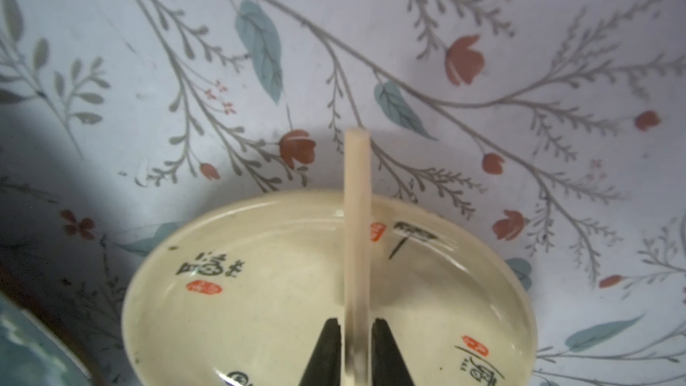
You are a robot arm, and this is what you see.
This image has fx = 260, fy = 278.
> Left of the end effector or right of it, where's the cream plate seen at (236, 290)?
left
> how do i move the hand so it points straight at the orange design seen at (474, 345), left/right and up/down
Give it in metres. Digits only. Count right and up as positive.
0.047, -0.013
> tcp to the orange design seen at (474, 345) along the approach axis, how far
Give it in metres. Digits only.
0.006
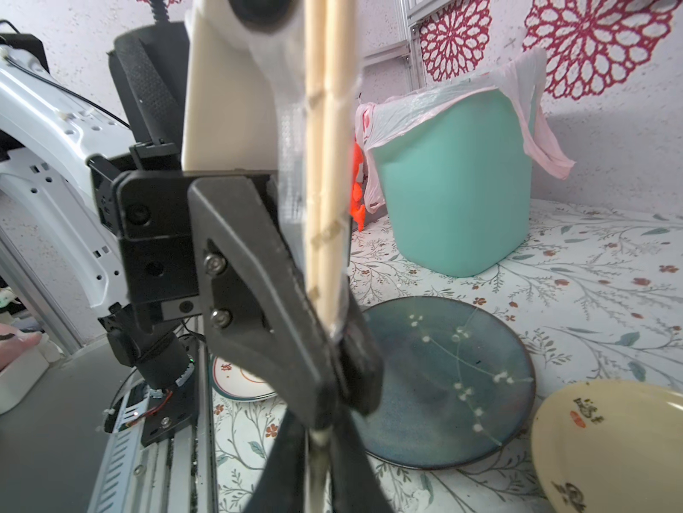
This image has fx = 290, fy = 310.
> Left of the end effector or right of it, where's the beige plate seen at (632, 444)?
right
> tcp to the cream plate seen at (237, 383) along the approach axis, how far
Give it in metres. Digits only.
0.211
